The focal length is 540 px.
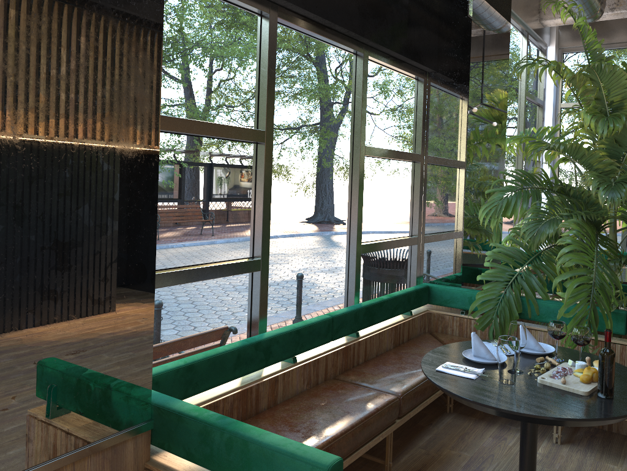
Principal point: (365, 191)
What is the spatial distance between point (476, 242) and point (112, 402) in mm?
3448

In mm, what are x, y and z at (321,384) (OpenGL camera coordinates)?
(-258, -1130, -3191)

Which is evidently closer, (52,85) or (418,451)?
(52,85)

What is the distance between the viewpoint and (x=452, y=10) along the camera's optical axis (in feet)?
14.9

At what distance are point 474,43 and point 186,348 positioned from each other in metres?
3.27

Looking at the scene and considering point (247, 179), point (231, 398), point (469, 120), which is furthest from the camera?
point (469, 120)

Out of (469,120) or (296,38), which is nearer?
(296,38)

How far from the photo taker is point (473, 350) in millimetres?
2906

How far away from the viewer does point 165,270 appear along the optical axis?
2.49m

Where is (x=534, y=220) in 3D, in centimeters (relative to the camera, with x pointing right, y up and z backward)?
(128, -22, -412)

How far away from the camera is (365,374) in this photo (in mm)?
3389

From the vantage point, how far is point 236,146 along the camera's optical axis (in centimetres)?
287

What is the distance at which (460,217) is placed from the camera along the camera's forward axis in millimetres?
4489

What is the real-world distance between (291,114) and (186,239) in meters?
1.02

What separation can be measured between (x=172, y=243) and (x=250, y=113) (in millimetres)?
827

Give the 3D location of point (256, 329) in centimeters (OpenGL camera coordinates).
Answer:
(-60, -75, -299)

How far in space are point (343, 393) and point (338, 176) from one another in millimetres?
1379

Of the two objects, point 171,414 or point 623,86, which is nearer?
point 171,414

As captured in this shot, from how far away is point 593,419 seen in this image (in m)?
2.18

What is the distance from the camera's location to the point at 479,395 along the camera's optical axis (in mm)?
2371

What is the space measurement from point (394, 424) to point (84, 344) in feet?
6.14

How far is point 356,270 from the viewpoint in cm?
380

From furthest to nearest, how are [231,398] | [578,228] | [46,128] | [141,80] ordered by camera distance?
[578,228] → [231,398] → [141,80] → [46,128]
